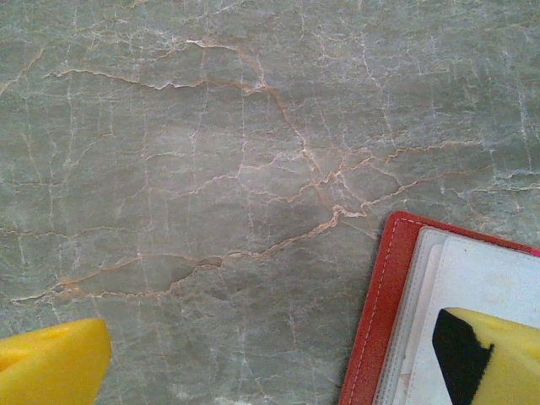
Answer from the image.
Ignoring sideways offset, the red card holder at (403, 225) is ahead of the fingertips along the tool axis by 5.0cm.
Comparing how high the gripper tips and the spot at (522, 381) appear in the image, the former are higher.
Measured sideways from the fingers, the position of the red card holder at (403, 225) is 5.5cm right.
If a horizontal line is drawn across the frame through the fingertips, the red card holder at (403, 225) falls above it.
